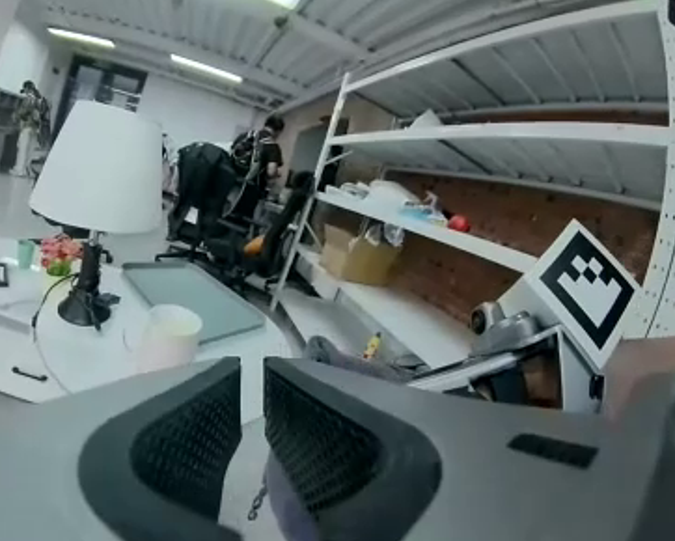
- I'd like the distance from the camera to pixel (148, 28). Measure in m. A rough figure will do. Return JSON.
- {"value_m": 2.7}
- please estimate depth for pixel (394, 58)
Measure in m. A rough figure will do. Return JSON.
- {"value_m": 2.5}
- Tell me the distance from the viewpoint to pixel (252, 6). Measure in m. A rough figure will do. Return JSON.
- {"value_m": 2.0}
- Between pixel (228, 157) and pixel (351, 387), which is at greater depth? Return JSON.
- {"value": "pixel (228, 157)"}
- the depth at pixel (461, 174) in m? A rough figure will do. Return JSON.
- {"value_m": 1.7}
